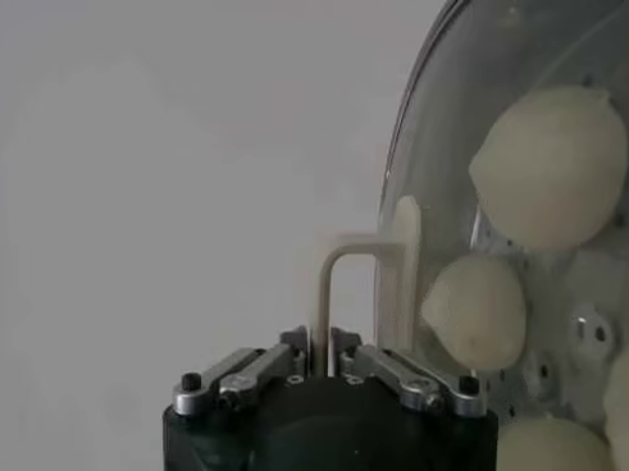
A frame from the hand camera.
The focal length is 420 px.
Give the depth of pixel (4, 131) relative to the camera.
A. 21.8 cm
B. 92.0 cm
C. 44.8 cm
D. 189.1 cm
C
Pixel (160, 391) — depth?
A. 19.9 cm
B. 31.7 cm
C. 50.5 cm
C
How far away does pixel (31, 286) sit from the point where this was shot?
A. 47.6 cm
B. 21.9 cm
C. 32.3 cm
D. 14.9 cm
A
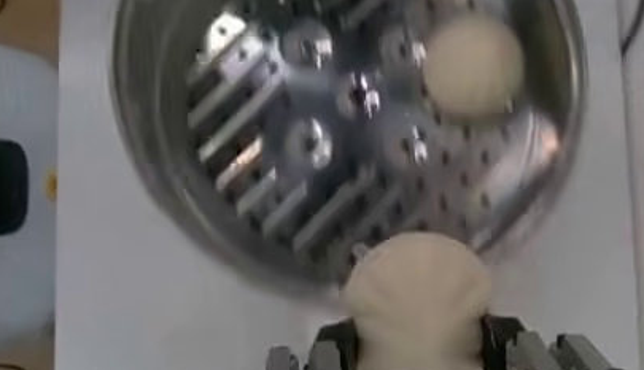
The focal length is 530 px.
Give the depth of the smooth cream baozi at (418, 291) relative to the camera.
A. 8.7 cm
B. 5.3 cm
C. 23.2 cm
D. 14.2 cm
C
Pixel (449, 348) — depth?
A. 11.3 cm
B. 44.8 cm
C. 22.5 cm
C
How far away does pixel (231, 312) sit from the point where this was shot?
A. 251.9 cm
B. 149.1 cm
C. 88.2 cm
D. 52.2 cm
D
